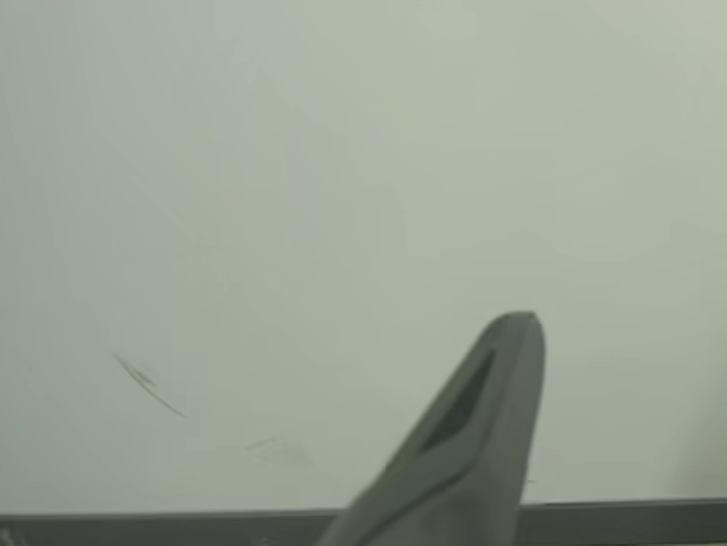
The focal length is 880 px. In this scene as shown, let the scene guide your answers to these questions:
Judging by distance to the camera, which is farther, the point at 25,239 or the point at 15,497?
the point at 15,497

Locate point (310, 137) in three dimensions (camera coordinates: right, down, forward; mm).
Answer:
(-32, -91, 661)

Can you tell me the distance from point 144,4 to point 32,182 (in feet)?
0.533

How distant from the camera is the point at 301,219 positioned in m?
0.690

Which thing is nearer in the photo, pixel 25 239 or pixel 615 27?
pixel 615 27

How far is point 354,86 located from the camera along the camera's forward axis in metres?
0.636

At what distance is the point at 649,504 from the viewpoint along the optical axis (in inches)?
28.49

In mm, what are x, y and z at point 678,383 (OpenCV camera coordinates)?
(242, 85, 665)

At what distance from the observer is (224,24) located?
64.4 cm

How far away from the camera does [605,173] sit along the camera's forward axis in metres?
0.610

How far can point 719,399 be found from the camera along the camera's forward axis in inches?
26.00

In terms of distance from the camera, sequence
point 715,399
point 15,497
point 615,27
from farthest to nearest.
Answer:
point 15,497, point 715,399, point 615,27

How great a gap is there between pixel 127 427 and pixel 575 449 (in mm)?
370

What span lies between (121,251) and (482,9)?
0.327 meters

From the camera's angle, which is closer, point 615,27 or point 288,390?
point 615,27

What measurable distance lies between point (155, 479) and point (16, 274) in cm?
19.9

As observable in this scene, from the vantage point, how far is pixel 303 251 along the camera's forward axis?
70.2cm

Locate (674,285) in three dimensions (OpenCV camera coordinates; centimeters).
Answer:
(22.4, 0.5, 63.0)

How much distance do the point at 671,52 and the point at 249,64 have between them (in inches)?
10.93

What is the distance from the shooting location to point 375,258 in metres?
0.688

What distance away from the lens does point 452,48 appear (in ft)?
1.988

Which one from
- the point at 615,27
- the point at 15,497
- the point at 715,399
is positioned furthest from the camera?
the point at 15,497

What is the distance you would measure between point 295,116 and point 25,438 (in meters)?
0.386
